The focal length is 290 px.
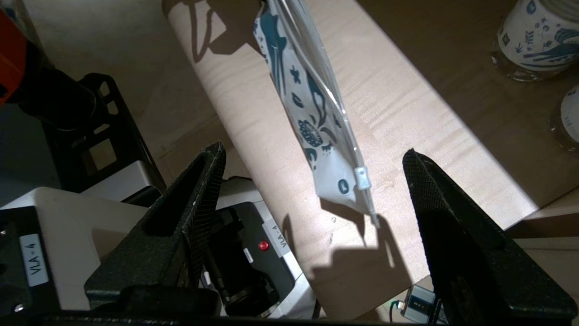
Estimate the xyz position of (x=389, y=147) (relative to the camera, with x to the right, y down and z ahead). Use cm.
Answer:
(9.6, -1.5, 28.8)

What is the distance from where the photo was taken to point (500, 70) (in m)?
0.285

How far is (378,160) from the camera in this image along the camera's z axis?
0.286 metres

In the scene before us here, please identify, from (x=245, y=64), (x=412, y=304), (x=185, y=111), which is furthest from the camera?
(x=185, y=111)

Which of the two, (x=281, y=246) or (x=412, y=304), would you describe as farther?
(x=412, y=304)

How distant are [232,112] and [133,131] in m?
0.285

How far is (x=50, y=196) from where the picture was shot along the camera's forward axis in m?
0.256

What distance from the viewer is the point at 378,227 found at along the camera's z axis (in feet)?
0.885

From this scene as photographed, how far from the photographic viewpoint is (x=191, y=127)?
126.9 cm

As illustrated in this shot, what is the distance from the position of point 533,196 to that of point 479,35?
0.564 ft

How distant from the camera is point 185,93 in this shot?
1.329 m

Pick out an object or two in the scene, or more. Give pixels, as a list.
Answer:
- bag (308,112)

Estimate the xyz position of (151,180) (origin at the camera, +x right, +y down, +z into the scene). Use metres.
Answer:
(-0.236, 0.029, 0.486)

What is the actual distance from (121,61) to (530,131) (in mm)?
1694

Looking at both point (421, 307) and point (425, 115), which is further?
point (421, 307)

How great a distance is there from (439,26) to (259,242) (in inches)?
26.29

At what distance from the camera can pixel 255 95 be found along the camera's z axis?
331 millimetres

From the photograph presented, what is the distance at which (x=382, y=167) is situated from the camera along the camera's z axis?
28.4cm
